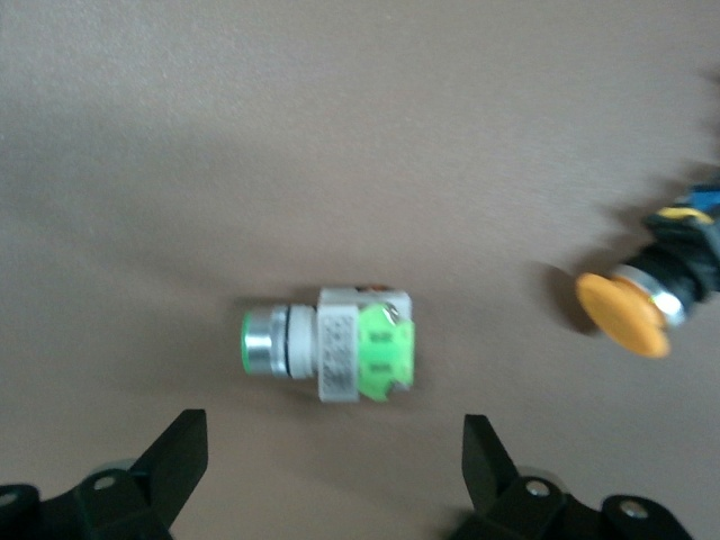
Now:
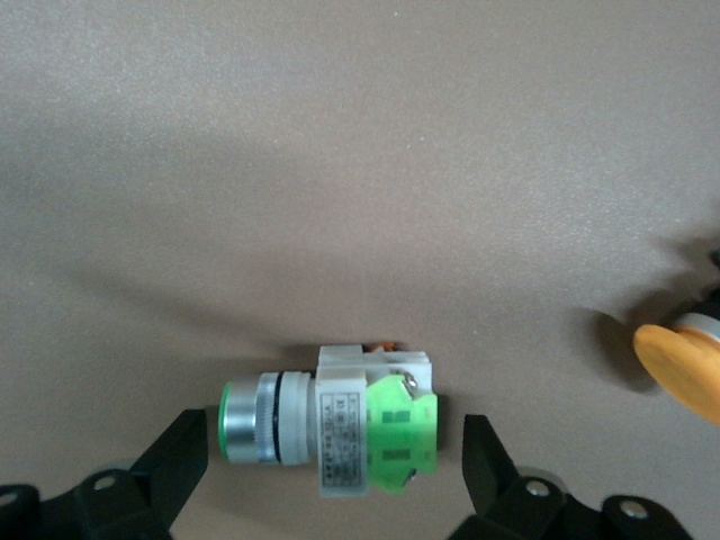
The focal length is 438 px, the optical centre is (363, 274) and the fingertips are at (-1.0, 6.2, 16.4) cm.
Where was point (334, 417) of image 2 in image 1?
[333, 337]
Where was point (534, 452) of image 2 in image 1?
[497, 383]
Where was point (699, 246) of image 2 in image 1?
[634, 213]
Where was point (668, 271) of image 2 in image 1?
[609, 233]
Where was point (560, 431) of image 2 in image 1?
[518, 365]
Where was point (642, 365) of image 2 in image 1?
[583, 307]
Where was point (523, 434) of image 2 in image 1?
[488, 368]
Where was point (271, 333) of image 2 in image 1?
[282, 276]
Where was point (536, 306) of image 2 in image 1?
[499, 260]
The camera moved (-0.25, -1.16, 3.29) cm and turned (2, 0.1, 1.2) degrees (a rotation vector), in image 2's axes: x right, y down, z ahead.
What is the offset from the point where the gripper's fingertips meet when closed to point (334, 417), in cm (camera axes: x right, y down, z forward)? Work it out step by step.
Match in image 1: (333, 337)
Lens distortion: small
Without the rotation = (333, 337) rotated by (-2, -0.1, -1.2) degrees = (334, 353)
Parallax in y = 353 - 417 = -64 px
Pixels from centre = 353 - 274 = 79 px
Depth = (focal length * move down - pixels from centre * move ahead) / parallax = (438 * (-1.16) - 79 * 3.29) / (-64) = (-508.08 - 259.91) / (-64) = -767.99 / (-64) = 12.0 cm
Right of the camera = (x - centre x) * depth / focal length = (334 - 363) * 12.0 / 438 = -0.8 cm
Down from the camera = (y - centre y) * depth / focal length = (417 - 274) * 12.0 / 438 = 3.9 cm
Offset = (right, down, depth) - fingertips = (-0.8, 3.9, 12.0) - (-1.0, 6.2, 16.4) = (0.2, -2.3, -4.4) cm
Would closing now pinch that exact spot? no
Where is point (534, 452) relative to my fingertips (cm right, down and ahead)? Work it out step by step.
Match in image 1: (497, 383)
Lens distortion: small
Without the rotation = (497, 383) rotated by (-2, -0.1, -1.2) degrees = (500, 396)
Parallax in y = 396 - 452 = -56 px
Pixels from centre = 396 - 274 = 122 px
Depth = (focal length * move down - pixels from centre * move ahead) / parallax = (438 * (-1.16) - 122 * 3.29) / (-56) = (-508.08 - 401.38) / (-56) = -909.46 / (-56) = 16.2 cm
Right of the camera = (x - centre x) * depth / focal length = (534 - 363) * 16.2 / 438 = 6.3 cm
Down from the camera = (y - centre y) * depth / focal length = (452 - 274) * 16.2 / 438 = 6.6 cm
Offset = (right, down, depth) - fingertips = (6.3, 6.6, 16.2) - (-1.0, 6.2, 16.4) = (7.3, 0.4, -0.2) cm
Would closing now pinch that exact spot? no
